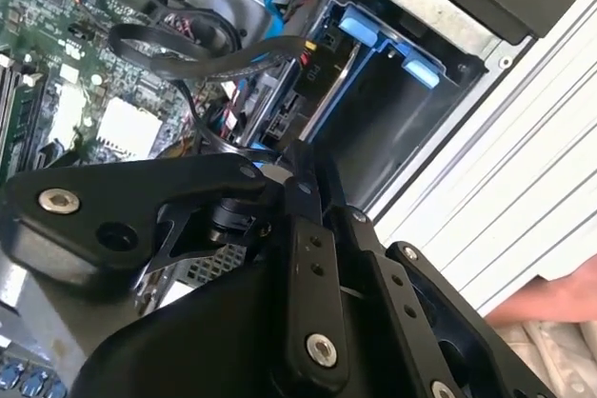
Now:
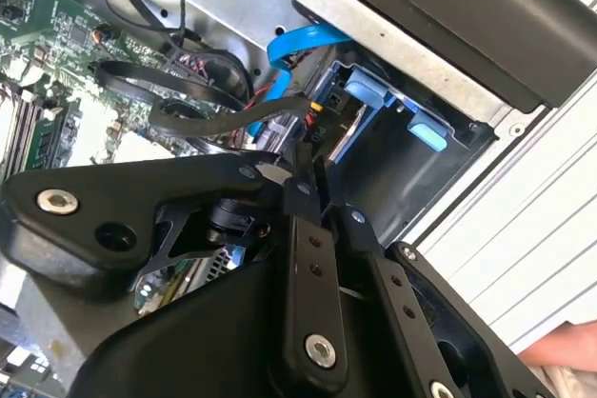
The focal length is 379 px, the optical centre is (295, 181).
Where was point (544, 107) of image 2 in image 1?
[530, 37]
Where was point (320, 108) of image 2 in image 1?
[314, 46]
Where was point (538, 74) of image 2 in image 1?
[526, 4]
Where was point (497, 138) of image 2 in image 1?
[487, 71]
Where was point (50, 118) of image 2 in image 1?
[31, 84]
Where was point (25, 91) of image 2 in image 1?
[1, 56]
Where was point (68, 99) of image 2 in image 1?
[47, 64]
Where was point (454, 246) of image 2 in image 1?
[438, 204]
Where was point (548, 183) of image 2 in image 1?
[527, 138]
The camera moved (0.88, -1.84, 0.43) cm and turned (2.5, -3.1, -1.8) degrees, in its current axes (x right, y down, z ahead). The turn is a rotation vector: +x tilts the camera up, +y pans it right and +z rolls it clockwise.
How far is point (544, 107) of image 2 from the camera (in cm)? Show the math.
Same point in image 1: (530, 37)
Lens distortion: small
With the camera's turn undone = (530, 37) rotated by (-2.5, 3.1, 1.8) degrees = (560, 59)
Parallax in y = 59 − 107 = -48 px
Pixels from centre = 59 − 181 = -122 px
Depth = (focal length × move down − pixels from centre × move ahead) ÷ parallax = (379 × (-1.84) − (-122) × 0.43) ÷ (-48) = (-697.36 − (-52.46)) ÷ (-48) = -644.9 ÷ (-48) = 13.4 cm
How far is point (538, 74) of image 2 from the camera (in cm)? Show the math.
Same point in image 1: (526, 4)
Lens distortion: small
With the camera's turn undone = (526, 4) rotated by (-2.5, 3.1, 1.8) degrees = (556, 26)
Parallax in y = 26 − 74 = -48 px
Pixels from centre = 26 − 181 = -155 px
Depth = (focal length × move down − pixels from centre × move ahead) ÷ parallax = (379 × (-1.84) − (-155) × 0.43) ÷ (-48) = (-697.36 − (-66.65)) ÷ (-48) = -630.71 ÷ (-48) = 13.1 cm
